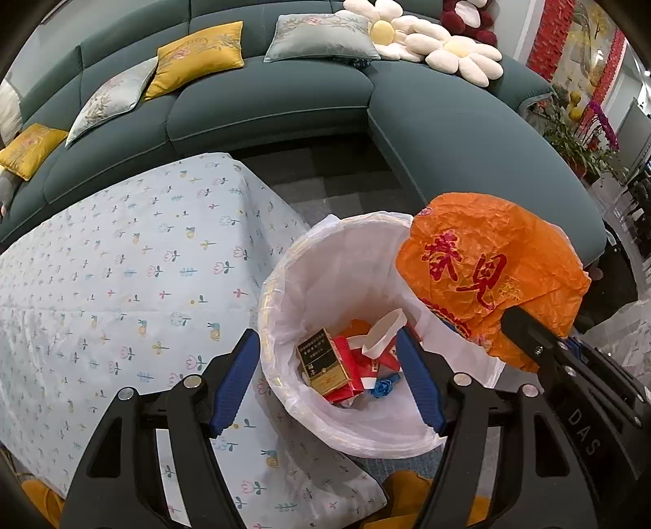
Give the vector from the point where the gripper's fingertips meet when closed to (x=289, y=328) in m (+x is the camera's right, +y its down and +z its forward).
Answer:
(-0.041, 0.038, 0.144)

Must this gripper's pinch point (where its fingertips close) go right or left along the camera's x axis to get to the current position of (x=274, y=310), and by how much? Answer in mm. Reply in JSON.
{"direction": "left", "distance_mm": 47}

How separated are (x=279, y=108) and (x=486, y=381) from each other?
2.747 feet

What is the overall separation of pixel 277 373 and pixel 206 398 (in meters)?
0.128

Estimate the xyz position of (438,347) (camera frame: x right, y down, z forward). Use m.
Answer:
(0.168, 0.126, 0.336)

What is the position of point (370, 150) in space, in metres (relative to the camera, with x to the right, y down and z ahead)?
(0.207, -0.531, 1.075)

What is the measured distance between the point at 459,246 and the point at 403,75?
36.20 inches

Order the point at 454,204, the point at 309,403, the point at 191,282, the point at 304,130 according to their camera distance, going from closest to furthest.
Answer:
1. the point at 454,204
2. the point at 309,403
3. the point at 191,282
4. the point at 304,130

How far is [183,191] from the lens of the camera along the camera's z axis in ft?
1.079

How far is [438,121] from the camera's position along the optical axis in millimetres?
539

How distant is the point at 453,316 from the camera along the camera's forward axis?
145 millimetres

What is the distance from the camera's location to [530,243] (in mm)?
113

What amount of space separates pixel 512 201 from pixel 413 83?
1.834 ft

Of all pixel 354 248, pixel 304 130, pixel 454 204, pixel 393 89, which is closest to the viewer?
pixel 454 204

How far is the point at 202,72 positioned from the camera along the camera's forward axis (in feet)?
2.103

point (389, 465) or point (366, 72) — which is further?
point (366, 72)

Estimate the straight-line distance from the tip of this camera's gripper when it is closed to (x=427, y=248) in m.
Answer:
0.087

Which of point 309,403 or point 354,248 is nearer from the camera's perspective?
point 309,403

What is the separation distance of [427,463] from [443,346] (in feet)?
1.598

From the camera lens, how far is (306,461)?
237 mm

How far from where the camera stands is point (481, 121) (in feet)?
1.832

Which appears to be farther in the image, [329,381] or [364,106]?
[364,106]

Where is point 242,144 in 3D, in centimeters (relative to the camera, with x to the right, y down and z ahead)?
(-29.5, -42.1, 77.4)

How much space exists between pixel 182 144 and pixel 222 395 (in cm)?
86.2

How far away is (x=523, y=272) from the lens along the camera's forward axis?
11.7 centimetres

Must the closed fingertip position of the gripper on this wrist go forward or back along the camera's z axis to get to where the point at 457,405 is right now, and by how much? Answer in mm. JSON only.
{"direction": "back", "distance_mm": 66}

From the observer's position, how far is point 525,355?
0.103 metres
